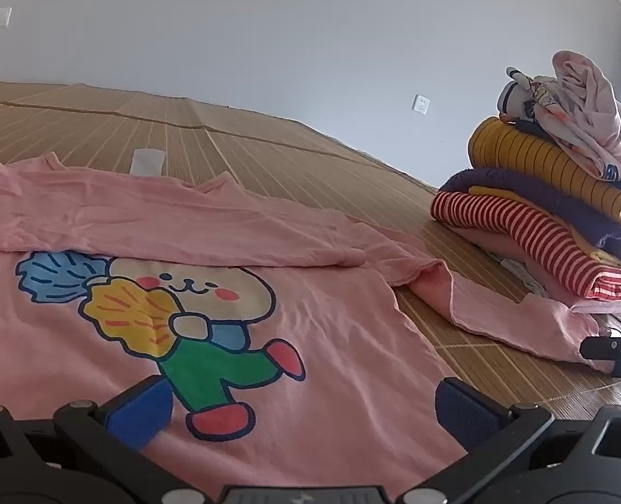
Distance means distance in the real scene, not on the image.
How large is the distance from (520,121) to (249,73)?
1476mm

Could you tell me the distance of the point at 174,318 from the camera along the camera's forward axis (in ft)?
0.607

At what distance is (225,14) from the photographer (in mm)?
1528

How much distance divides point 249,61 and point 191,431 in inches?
69.39

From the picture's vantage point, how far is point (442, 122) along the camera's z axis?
198.8cm

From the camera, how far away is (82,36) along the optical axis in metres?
1.390

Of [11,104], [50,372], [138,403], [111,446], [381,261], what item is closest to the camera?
[111,446]

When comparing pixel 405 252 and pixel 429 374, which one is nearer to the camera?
pixel 429 374

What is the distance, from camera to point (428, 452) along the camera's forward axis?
0.497ft

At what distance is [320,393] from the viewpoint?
171mm

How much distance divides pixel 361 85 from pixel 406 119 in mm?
292

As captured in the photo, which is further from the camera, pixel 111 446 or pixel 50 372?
pixel 50 372

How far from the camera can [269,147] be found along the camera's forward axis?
29.38 inches

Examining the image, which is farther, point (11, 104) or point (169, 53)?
point (169, 53)

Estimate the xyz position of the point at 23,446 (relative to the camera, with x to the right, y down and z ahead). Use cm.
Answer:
(-5.8, 3.8, 6.2)

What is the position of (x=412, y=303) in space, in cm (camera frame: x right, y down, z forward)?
(7.1, 3.5, 28.1)

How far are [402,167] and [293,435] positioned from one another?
6.555 feet

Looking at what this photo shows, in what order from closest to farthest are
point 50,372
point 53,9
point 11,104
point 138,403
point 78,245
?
point 138,403
point 50,372
point 78,245
point 11,104
point 53,9

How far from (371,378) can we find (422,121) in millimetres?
1981

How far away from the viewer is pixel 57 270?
18.4 centimetres

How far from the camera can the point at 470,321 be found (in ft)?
0.905

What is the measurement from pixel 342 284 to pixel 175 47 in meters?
1.654

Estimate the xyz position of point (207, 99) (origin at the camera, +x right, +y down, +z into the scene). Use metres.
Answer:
(-0.436, -0.660, 1.654)
